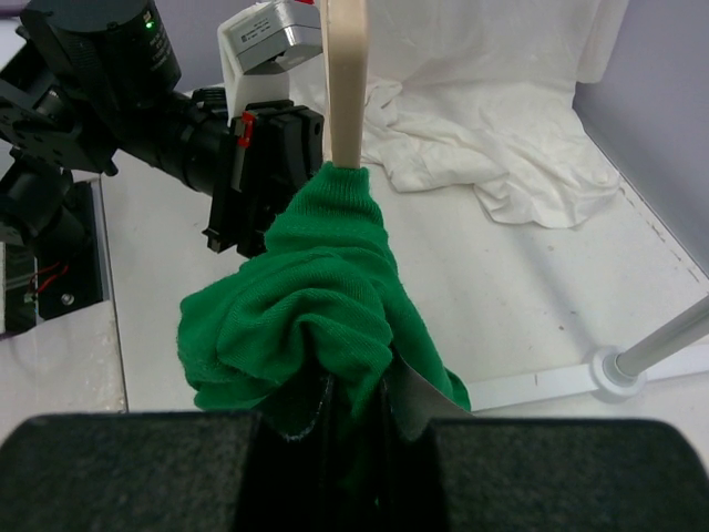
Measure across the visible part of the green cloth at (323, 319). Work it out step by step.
Real size ≈ 6.1 cm
Opposite edges: (189, 380), (401, 284)
Size in pixels = √((401 − 189)² + (380 − 284)²) = 233 px
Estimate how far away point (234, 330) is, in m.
0.10
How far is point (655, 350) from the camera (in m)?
0.39
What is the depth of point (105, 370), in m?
0.48
